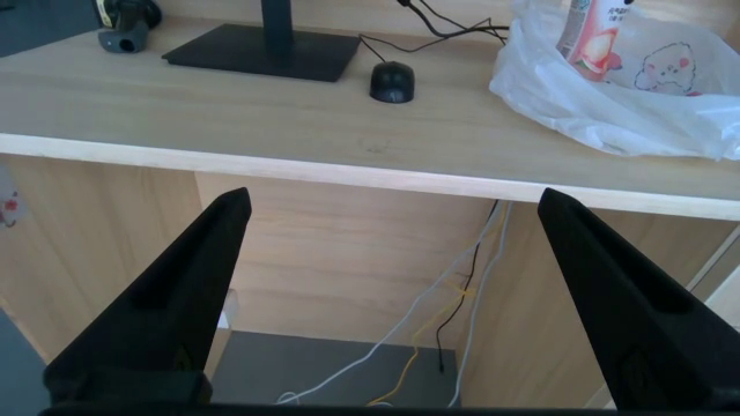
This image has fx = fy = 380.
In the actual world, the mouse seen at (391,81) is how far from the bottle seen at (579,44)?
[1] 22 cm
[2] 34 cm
1

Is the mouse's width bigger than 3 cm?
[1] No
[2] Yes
2

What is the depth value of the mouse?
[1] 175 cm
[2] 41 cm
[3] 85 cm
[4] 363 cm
2

